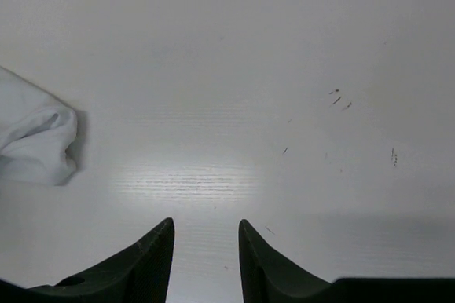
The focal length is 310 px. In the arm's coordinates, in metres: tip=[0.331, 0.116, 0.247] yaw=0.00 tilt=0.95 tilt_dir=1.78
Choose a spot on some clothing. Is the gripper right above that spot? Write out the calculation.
Clothing: pixel (18, 144)
Going straight down, the gripper lands at: (268, 211)
Gap right in the picture ≈ -0.342 m
Gap up in the picture ≈ 0.092 m
Picture right, in the arm's axes = (cos(yaw), sin(yaw)) = (cos(0.00), sin(0.00)) = (1.000, 0.000)
Picture up, in the arm's axes = (-sin(yaw), cos(yaw)) = (0.000, 1.000)
Move = gap right · picture right + gap up · picture up = -0.342 · (1.000, 0.000) + 0.092 · (0.000, 1.000) = (-0.342, 0.092) m
New position = tip + move = (0.331, 0.116) + (-0.342, 0.092) = (-0.011, 0.208) m
Distance to move = √((-0.342)² + 0.092²) = 0.354 m
Lined up (within 0.02 m)? 0.354 ≥ 0.02, so no
